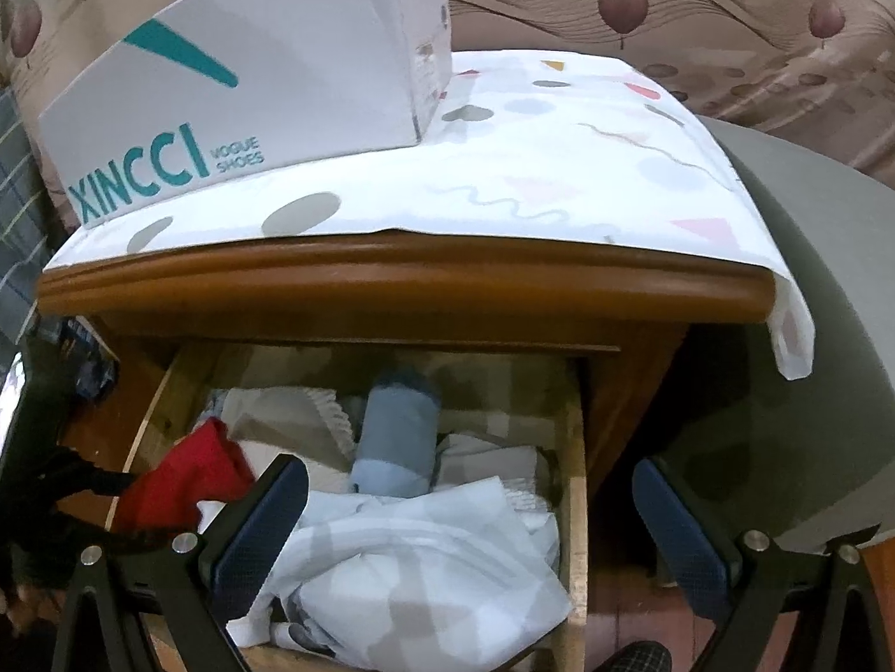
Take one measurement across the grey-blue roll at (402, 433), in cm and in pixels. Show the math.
Real size ≈ 5.1 cm
Edge pixels: (361, 427), (437, 439)
Size in pixels = sqrt((437 - 361)^2 + (439 - 427)^2) = 77 px
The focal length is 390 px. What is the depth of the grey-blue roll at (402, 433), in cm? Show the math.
Depth = focal length * real size / size in pixels = 390 * 5.1 / 77 = 25.8 cm
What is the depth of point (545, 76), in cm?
28.7
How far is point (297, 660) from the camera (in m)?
0.163
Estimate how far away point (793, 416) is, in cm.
17.9
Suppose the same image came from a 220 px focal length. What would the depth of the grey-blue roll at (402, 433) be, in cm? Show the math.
Depth = focal length * real size / size in pixels = 220 * 5.1 / 77 = 14.6 cm
